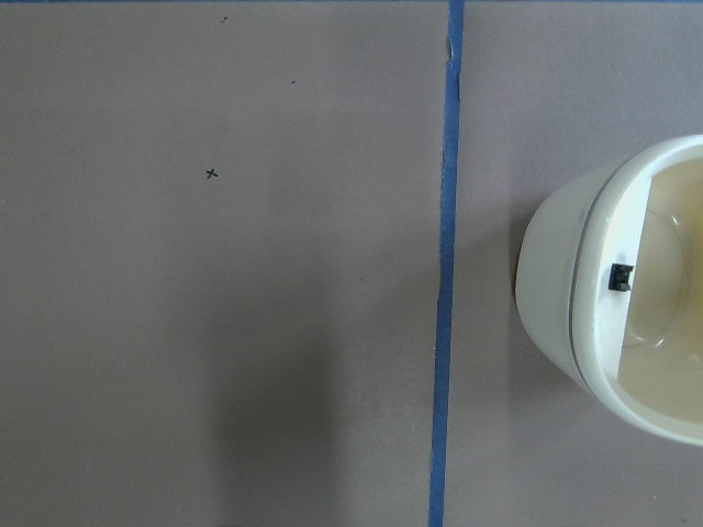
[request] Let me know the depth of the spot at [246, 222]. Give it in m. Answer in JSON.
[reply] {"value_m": 0.361}
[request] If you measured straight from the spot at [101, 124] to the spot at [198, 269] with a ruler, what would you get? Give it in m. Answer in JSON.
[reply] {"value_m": 0.125}
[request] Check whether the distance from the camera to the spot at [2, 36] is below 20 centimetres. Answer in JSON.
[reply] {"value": false}
